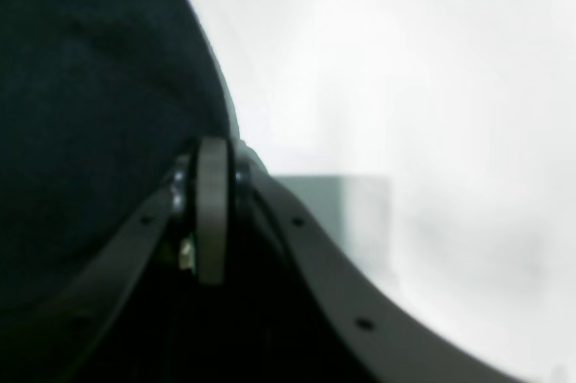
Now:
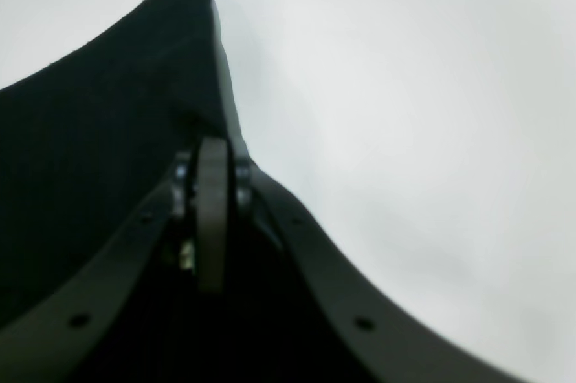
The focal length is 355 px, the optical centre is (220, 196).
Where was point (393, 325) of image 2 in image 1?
on the gripper
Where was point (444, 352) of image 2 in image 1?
on the gripper
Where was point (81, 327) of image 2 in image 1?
on the gripper
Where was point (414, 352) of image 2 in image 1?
on the gripper
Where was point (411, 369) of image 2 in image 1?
on the gripper
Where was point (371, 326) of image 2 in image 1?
on the gripper
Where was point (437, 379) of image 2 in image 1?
on the gripper
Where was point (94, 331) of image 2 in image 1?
on the gripper
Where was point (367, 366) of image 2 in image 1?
on the gripper
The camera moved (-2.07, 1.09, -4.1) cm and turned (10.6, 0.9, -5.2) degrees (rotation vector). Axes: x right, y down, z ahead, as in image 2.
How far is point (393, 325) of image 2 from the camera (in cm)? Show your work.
Match in image 1: it moves with the camera, so can't triangulate
Depth by eye: about 5.7 cm
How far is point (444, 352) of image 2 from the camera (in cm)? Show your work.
Match in image 1: it moves with the camera, so can't triangulate
Depth by eye: about 5.2 cm
